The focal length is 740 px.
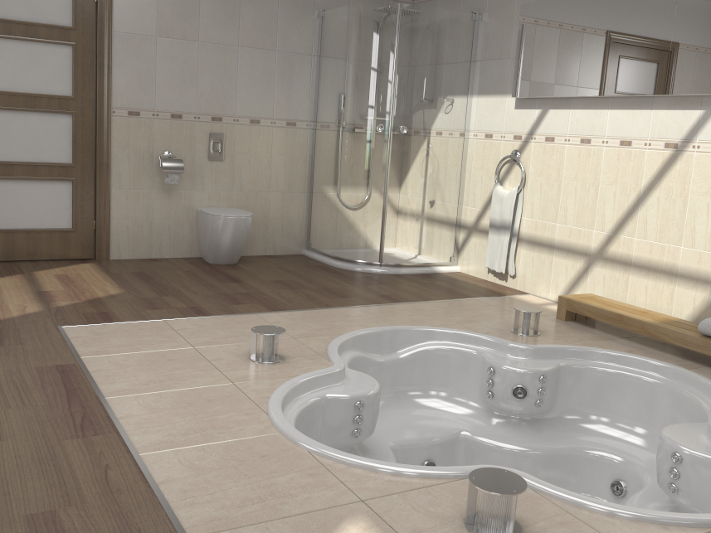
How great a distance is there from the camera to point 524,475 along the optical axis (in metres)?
2.22

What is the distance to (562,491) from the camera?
2.13 metres

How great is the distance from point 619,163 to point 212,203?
9.42 ft

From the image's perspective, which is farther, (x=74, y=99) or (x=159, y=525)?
(x=74, y=99)

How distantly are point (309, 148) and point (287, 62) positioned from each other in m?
0.68

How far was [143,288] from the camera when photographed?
4379 millimetres

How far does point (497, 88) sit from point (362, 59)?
0.97 m

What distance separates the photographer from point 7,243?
192 inches

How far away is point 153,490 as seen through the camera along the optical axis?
2001mm

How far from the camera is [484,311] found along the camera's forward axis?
4.40m

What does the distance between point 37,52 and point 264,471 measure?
147 inches

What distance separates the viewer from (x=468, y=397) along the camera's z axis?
3785 mm

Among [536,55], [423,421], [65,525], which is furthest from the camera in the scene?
[536,55]

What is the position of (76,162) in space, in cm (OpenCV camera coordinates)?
(-191, -71, 499)

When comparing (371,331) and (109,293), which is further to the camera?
(109,293)

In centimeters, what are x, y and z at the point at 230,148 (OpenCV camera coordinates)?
(-94, -89, 550)

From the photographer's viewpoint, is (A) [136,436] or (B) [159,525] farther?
(A) [136,436]

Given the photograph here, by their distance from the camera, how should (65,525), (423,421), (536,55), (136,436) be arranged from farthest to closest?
(536,55) > (423,421) > (136,436) > (65,525)

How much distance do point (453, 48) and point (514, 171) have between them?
1011 millimetres

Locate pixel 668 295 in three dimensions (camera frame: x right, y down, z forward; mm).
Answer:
(1716, 159, 4081)

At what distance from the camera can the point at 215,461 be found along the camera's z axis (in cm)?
221

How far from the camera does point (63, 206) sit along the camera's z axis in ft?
16.5

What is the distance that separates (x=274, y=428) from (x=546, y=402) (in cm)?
162
